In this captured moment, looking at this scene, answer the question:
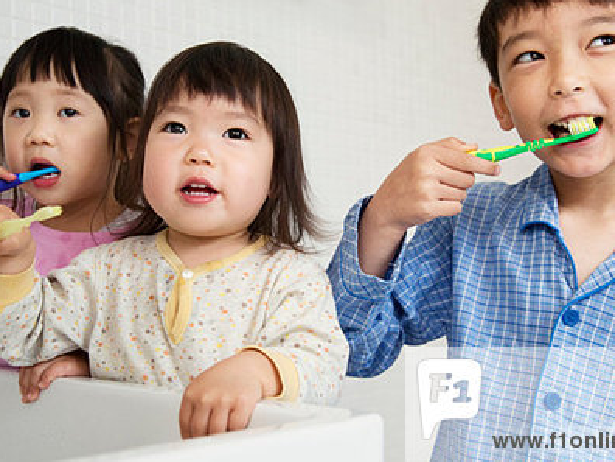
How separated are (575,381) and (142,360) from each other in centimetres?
38

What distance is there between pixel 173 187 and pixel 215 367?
220 mm

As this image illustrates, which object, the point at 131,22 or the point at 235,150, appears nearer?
the point at 235,150

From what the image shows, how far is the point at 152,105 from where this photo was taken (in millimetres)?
700

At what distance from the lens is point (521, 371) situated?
720mm

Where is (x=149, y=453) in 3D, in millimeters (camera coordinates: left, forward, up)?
(64, 314, -91)

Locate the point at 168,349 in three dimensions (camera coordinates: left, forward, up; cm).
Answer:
(11, 63, -10)

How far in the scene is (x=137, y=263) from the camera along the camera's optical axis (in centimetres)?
69

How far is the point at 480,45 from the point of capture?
0.82m

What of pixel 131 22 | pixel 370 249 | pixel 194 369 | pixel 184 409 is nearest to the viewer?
pixel 184 409

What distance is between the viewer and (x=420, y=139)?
1446 millimetres

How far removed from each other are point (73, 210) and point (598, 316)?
537 mm

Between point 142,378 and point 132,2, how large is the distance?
576 millimetres

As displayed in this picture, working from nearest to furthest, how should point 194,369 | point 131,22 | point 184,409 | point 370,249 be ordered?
point 184,409
point 194,369
point 370,249
point 131,22

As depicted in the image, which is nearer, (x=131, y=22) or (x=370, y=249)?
(x=370, y=249)

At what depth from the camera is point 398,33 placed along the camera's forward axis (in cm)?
141

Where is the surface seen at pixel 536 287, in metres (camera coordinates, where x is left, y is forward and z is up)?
(-0.22, 0.72, -0.05)

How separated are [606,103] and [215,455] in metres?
0.51

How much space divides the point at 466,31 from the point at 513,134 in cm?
26

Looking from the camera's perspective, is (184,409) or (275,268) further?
(275,268)

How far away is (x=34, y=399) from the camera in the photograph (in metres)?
0.59

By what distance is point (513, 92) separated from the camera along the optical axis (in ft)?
2.34

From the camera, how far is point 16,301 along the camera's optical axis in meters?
0.60
